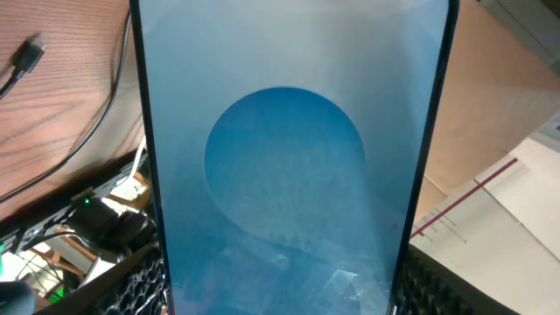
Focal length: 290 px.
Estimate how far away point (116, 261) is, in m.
0.47
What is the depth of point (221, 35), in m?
0.06
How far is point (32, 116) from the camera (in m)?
0.29
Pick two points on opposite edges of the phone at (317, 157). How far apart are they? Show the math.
Actual size: about 7.1 cm
Edges: (149, 157), (426, 157)
Apparent size = 426 - 149 = 277 px
